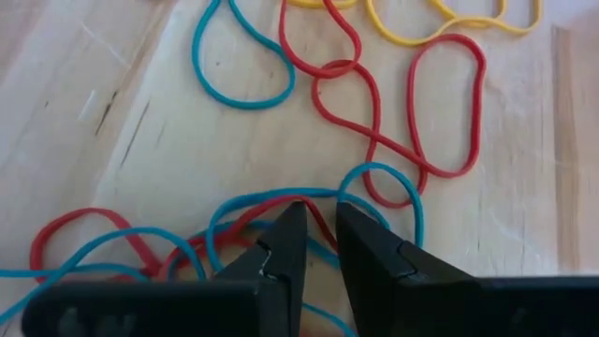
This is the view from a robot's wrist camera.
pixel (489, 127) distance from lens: 134 millimetres
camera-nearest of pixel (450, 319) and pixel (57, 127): pixel (450, 319)
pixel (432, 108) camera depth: 131 millimetres
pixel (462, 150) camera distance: 128 millimetres
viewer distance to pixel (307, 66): 121 millimetres
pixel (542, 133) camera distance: 137 millimetres
